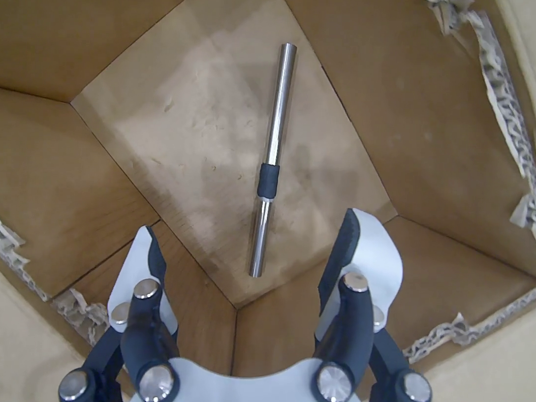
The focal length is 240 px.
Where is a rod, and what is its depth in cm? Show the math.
Location: (275, 147)
Endpoints: (254, 277), (287, 43)
Size in pixels = sqrt((287 - 254)^2 + (277 - 43)^2) = 236 px
Actual size: about 23.4 cm
Depth = focal length * actual size / size in pixels = 240 * 23.4 / 236 = 23.8 cm
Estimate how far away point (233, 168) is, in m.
0.247
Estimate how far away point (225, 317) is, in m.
0.267
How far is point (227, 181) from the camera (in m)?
0.251
